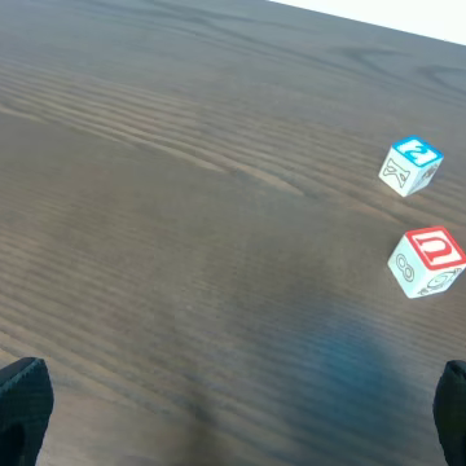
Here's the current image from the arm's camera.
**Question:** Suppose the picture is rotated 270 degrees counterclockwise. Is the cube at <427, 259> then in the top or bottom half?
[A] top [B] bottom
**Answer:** [B] bottom

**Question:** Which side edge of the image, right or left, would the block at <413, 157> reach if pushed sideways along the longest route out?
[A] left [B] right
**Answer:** [A] left

